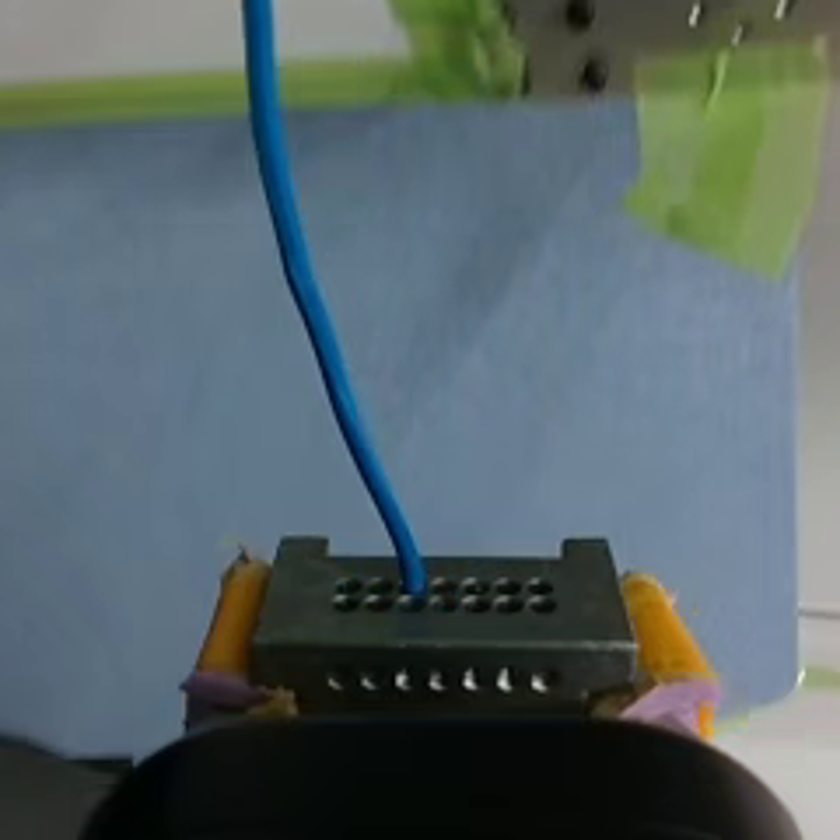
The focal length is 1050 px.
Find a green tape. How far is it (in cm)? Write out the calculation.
Location: (733, 103)
Opposite edges: (719, 252), (735, 50)
Size in the image = √((735 - 719)² + (252 - 50)²) = 203 px
Real size ≈ 7.5 cm
Depth = focal length × real size / size in the image = 1050 × 7.5 / 203 = 38.8 cm
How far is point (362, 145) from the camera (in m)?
0.562
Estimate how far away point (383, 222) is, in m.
0.590
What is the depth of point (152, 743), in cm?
83.6
